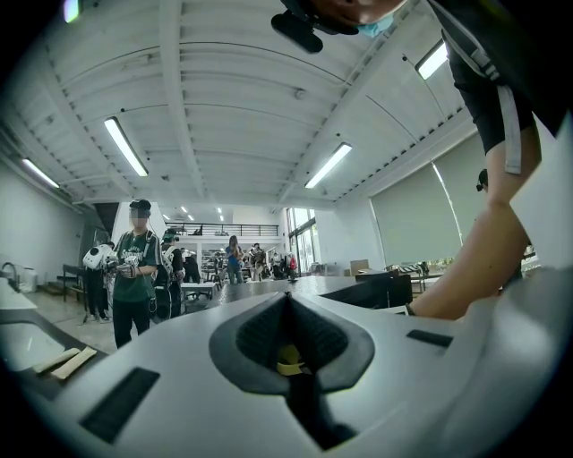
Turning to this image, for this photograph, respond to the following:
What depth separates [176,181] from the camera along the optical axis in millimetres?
2721

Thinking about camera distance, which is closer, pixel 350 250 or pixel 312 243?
pixel 350 250

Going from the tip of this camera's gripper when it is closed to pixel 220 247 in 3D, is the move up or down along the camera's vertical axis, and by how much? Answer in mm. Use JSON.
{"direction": "down", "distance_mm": 783}

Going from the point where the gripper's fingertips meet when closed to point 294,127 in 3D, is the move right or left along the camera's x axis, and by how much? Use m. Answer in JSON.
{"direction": "right", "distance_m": 0.110}

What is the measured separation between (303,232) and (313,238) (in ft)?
1.689

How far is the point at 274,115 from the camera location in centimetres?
169.8

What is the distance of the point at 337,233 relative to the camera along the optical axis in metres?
4.623

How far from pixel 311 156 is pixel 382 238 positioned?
9.601 feet

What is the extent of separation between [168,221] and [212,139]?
457.6 cm

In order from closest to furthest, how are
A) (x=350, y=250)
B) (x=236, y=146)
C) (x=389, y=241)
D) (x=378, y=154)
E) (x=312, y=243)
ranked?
(x=236, y=146)
(x=378, y=154)
(x=389, y=241)
(x=350, y=250)
(x=312, y=243)

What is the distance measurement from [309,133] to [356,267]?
374.6 centimetres

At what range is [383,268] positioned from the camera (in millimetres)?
3189

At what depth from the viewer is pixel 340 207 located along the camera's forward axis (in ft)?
14.607

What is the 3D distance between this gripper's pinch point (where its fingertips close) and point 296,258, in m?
5.433

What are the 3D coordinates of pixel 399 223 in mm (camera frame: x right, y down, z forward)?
(2902, -92, 2901)

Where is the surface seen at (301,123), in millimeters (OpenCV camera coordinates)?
(232, -1674, 1883)

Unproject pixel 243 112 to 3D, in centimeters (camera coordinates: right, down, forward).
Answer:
(-62.1, -165.9, 156.3)

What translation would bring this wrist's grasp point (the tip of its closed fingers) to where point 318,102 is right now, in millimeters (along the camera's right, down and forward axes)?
(442, -1850, 1407)

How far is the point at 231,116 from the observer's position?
5.221 feet

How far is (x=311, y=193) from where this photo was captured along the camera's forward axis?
4.142m

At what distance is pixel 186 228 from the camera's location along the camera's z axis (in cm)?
481.8

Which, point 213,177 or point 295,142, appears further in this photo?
point 213,177

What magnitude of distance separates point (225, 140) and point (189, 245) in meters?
4.610

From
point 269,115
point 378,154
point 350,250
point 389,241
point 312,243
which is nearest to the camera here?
point 269,115

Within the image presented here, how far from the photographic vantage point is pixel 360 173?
10.789ft

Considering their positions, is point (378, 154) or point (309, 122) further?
point (378, 154)

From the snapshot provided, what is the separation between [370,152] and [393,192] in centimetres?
128.9
